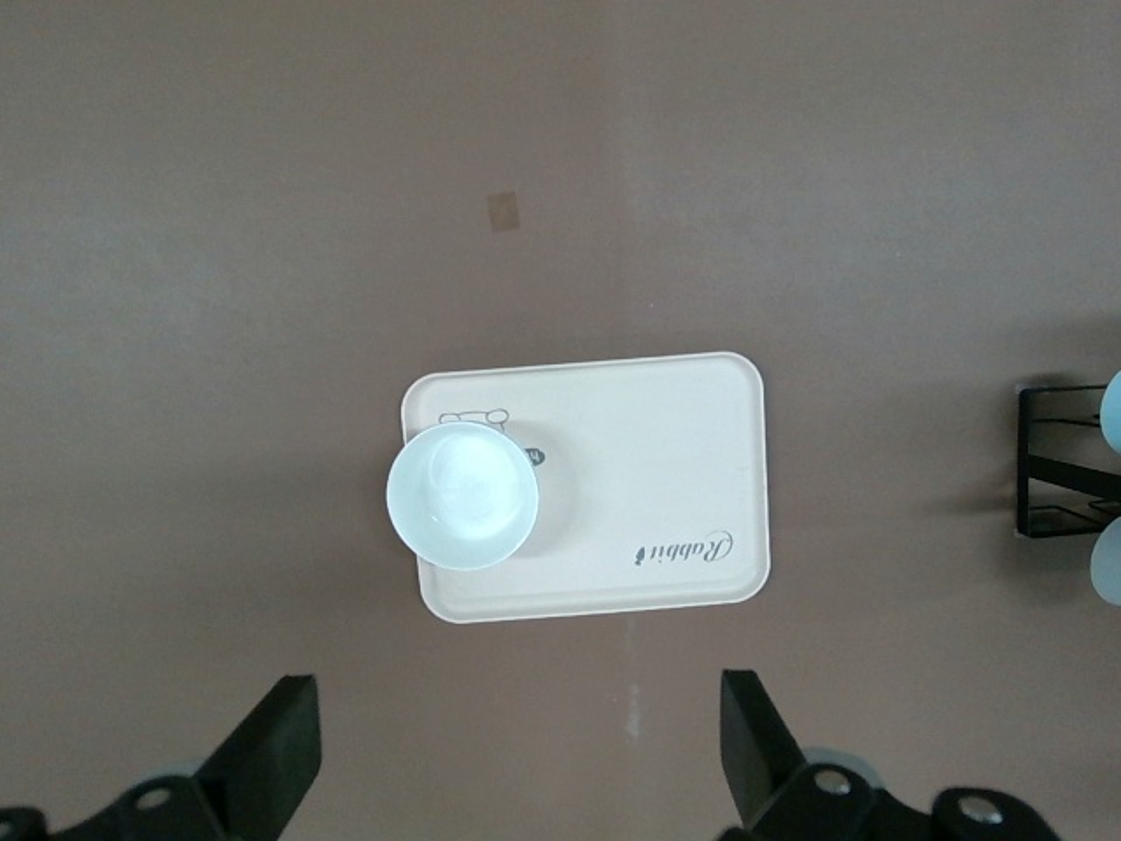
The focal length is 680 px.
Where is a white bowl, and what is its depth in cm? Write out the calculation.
Location: (461, 494)
Opposite edges: (387, 496), (538, 496)
Size in pixels = 538 - 387 = 151 px
Actual size ~ 11.9 cm
Depth = focal length * actual size / size in pixels = 680 * 11.9 / 151 = 53.6 cm
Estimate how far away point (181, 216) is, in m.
0.558
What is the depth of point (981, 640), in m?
0.609
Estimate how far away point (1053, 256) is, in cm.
56.5
